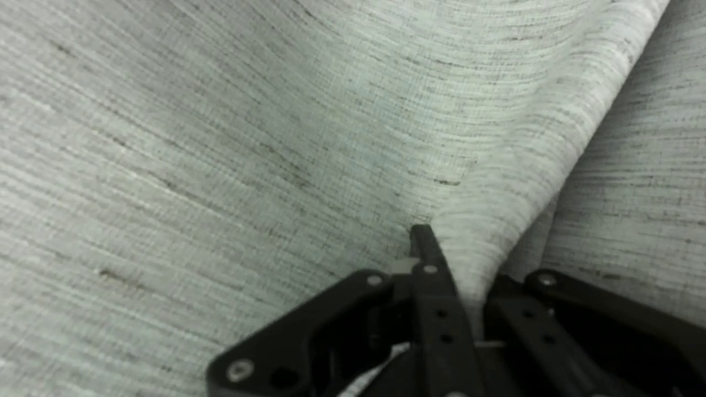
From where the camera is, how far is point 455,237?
0.141 m

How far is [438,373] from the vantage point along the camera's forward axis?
0.076m

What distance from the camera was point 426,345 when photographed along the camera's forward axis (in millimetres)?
86

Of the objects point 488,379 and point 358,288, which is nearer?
point 488,379

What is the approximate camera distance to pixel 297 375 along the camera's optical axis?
0.286 feet

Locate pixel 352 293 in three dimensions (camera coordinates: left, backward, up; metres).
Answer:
(0.001, -0.114, -0.026)

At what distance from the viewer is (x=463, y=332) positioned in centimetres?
9.1

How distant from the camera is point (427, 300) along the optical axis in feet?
0.342

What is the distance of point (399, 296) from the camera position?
122mm

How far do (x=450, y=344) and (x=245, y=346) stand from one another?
0.152 ft

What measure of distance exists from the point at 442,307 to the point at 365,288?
24 mm

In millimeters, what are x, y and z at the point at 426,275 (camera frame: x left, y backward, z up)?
(-22, -124, -23)

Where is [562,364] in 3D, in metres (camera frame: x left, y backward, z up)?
(-0.041, -0.079, -0.032)

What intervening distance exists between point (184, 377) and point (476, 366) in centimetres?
11.2

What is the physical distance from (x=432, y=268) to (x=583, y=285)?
43 mm

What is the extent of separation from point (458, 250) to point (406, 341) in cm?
3.4

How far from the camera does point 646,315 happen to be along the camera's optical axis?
0.103 meters

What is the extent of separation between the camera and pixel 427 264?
131 millimetres

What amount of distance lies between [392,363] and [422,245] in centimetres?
6.1
